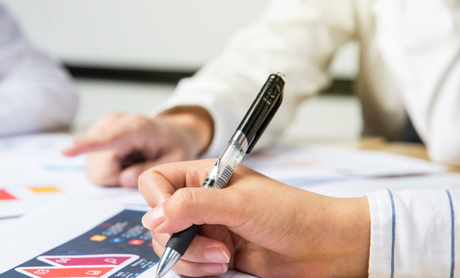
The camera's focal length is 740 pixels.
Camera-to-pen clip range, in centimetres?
43.1
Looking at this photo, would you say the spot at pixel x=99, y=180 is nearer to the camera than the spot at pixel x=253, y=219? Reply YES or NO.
NO.
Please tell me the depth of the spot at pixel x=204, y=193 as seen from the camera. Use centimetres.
38.1
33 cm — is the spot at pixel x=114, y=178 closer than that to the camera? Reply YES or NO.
NO.
